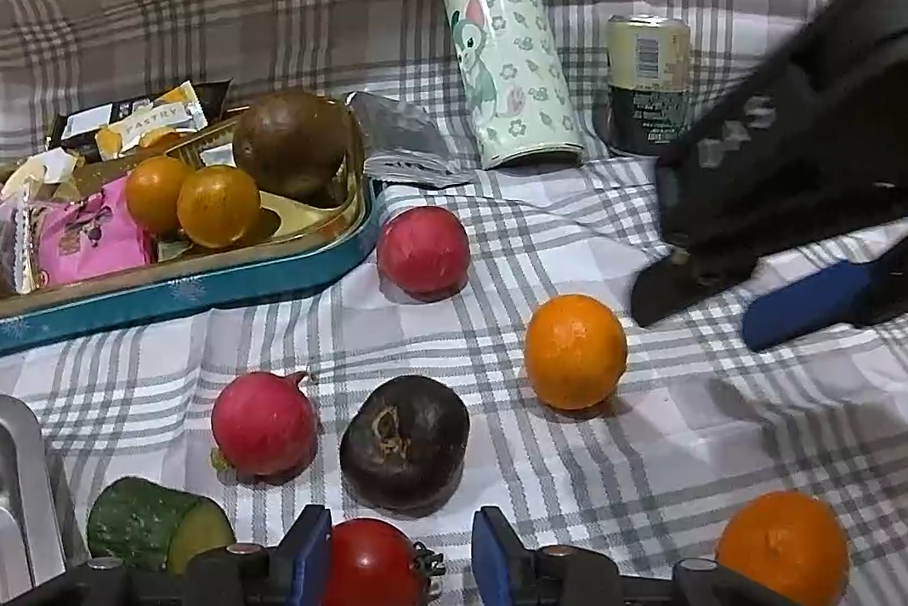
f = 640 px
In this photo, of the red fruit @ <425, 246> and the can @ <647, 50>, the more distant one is the can.
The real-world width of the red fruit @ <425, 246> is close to 41 mm.
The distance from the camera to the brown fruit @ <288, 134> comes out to 303 mm.
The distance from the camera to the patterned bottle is 338 mm.
